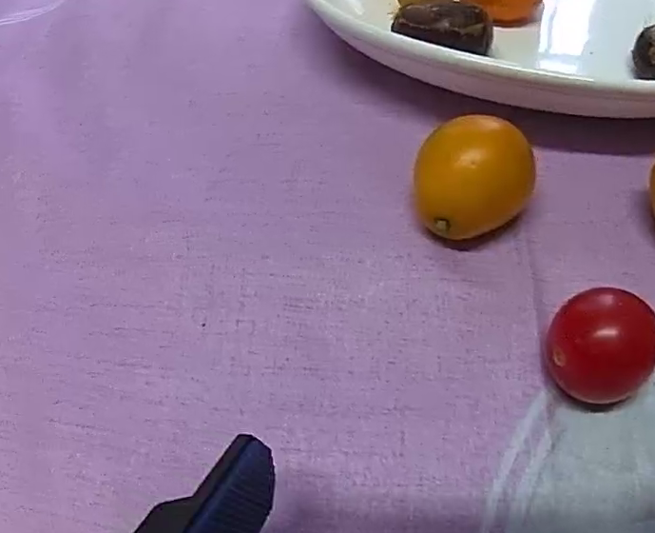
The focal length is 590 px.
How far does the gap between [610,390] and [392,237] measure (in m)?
0.083

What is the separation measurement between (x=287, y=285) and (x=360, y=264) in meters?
0.023

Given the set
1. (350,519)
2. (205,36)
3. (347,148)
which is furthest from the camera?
(205,36)

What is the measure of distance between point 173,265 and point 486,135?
0.105 meters

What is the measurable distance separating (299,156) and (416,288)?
0.237ft

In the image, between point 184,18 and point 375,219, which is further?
point 184,18

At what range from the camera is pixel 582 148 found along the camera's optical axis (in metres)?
0.200

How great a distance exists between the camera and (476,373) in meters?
0.150

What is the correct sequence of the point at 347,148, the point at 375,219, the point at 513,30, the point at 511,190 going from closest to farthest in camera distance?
the point at 511,190
the point at 375,219
the point at 347,148
the point at 513,30

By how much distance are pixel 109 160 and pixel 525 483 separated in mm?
191

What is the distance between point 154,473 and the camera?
5.64 inches

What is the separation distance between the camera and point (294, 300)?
6.77 inches

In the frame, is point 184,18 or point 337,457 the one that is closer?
point 337,457

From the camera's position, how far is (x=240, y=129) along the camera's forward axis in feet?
0.737

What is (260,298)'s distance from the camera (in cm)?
17.3

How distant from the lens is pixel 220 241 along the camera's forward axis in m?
0.189

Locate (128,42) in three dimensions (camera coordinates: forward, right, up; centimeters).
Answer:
(28.3, -11.1, 11.5)

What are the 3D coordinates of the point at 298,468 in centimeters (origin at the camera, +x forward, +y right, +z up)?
(14.0, -0.9, -5.0)

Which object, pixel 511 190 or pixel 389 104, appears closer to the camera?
pixel 511 190

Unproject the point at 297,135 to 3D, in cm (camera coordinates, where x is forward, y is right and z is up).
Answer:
(21.9, -1.3, 4.9)

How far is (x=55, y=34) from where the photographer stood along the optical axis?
0.991 feet

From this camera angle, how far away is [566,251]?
0.170 meters

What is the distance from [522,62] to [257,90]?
113 millimetres
